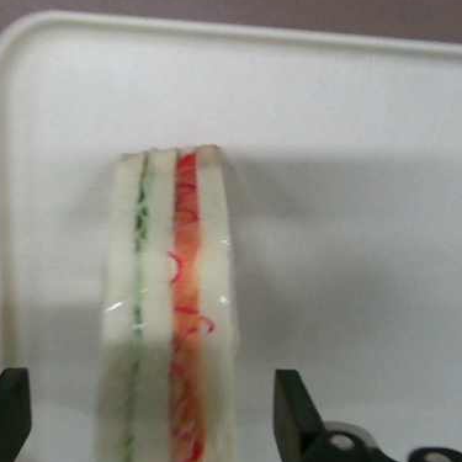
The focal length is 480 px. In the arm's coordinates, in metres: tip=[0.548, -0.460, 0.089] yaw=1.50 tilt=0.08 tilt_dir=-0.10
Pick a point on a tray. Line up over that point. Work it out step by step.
Tray: at (386, 174)
Going straight down, the gripper lands at: (155, 381)
Offset right in the picture ≈ 0.109 m
Offset up in the picture ≈ 0.058 m
Picture right, in the arm's axes = (cos(yaw), sin(yaw)) = (cos(1.50), sin(1.50)) = (0.071, 0.997)
Picture up, in the arm's axes = (-sin(yaw), cos(yaw)) = (-0.997, 0.071)
Move = offset right * picture right + offset up * picture up = 0.109 * (0.071, 0.997) + 0.058 * (-0.997, 0.071) = (-0.050, 0.113) m
Target = tip + move = (0.548, -0.460) + (-0.050, 0.113) = (0.498, -0.347) m
Distance to move = sqrt((-0.050)^2 + 0.113^2) = 0.124 m
Lined up before moving (within 0.02 m)? 0.124 >= 0.02, so no
